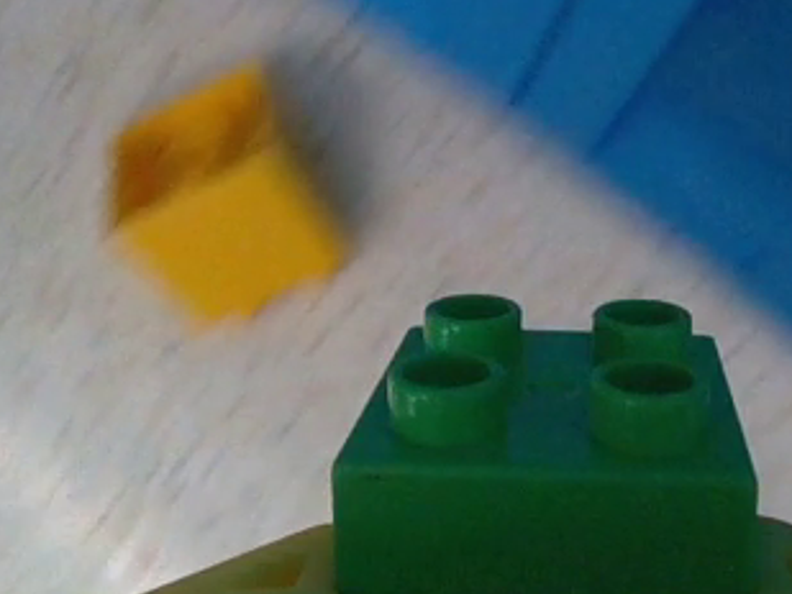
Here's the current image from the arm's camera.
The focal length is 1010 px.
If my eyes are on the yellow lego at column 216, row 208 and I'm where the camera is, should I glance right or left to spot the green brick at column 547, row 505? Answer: right
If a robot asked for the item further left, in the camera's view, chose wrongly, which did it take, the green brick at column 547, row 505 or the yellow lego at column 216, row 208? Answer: the green brick
